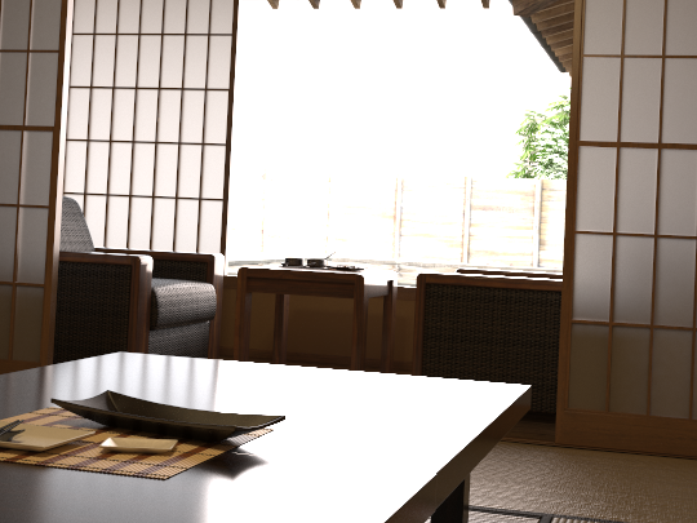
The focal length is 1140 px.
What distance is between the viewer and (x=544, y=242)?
11.5 m

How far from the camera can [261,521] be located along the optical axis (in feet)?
4.20

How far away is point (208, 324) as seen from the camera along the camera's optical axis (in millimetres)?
5306

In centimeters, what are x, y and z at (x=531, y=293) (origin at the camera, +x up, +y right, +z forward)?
(-12, 66, 416)

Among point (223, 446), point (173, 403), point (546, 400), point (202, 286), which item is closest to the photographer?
point (223, 446)

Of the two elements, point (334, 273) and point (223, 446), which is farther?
point (334, 273)

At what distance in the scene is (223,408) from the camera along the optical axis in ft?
6.65

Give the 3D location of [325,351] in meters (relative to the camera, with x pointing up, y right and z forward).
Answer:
(-0.45, -0.11, 5.78)

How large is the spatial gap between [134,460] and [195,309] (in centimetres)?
352

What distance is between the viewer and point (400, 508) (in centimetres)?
137

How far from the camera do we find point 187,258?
5.35m

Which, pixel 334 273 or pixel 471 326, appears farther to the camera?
pixel 334 273

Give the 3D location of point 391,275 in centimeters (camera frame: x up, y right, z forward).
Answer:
(-6, 19, 496)

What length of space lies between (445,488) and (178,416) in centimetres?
44

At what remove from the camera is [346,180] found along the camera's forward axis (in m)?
12.1

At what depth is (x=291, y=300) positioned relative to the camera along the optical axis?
229 inches

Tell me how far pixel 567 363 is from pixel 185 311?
6.03 ft

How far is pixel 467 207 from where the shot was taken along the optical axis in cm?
1170

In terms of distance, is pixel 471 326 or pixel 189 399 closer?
pixel 189 399

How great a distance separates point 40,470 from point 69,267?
10.8ft

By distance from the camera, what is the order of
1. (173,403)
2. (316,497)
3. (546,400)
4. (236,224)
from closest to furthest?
1. (316,497)
2. (173,403)
3. (546,400)
4. (236,224)

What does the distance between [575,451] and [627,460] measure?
18cm

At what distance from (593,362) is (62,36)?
353 centimetres
